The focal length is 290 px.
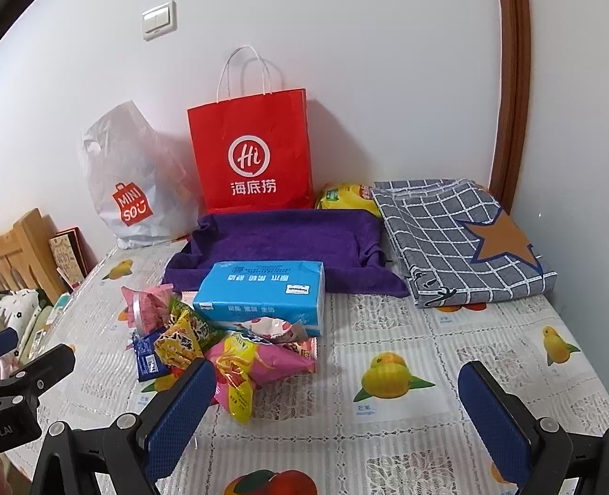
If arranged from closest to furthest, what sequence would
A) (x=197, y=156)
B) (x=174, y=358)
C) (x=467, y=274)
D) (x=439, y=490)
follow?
(x=439, y=490) < (x=174, y=358) < (x=467, y=274) < (x=197, y=156)

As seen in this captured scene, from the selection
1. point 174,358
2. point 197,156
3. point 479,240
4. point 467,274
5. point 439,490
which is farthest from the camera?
point 197,156

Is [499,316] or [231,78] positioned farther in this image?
[231,78]

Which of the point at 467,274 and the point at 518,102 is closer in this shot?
the point at 467,274

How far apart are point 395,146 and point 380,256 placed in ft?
1.081

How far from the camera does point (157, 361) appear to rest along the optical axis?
0.984 ft

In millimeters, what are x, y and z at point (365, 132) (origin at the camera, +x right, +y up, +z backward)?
(130, 262, -602)

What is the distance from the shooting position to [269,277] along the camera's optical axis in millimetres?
347

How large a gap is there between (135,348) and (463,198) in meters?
0.625

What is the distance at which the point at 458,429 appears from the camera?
0.203 metres

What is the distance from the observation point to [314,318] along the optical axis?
31.5cm

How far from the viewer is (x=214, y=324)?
0.341 metres

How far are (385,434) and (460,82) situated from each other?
0.694m

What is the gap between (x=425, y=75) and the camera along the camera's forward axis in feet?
1.705

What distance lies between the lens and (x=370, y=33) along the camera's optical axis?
1.580ft

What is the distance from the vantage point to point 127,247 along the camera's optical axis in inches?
23.54

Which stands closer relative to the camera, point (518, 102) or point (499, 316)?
point (499, 316)

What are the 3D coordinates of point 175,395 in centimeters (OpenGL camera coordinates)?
(-4.3, -4.5, -7.6)

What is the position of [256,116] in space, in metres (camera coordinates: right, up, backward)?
(-0.092, 0.242, -0.490)

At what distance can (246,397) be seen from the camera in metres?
0.228

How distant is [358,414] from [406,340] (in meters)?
0.114

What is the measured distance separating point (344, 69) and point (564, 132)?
1.559 feet

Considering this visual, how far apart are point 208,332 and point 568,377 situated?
17.84 inches
